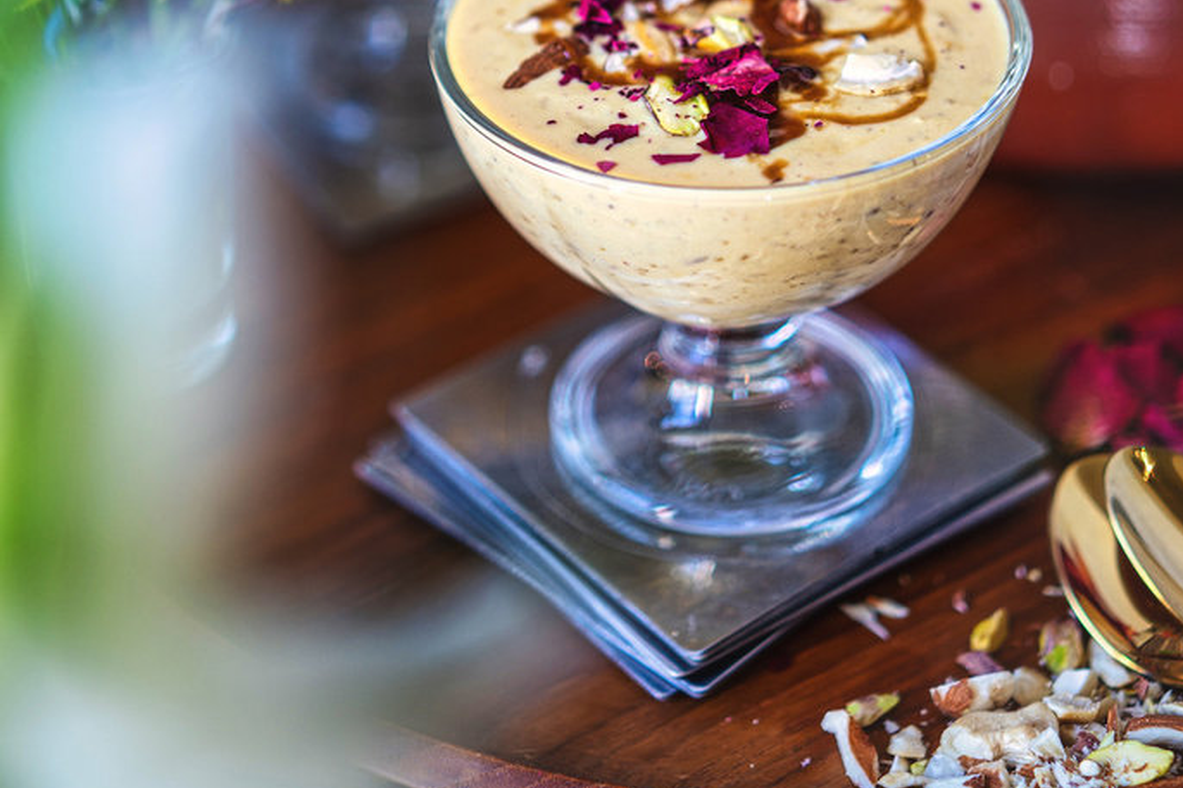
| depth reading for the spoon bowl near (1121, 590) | 527 millimetres |
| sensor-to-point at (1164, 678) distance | 516 millimetres |
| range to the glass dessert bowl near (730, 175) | 489 millimetres |
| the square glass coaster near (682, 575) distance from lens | 534 millimetres |
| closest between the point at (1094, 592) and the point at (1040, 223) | the point at (1094, 592) |
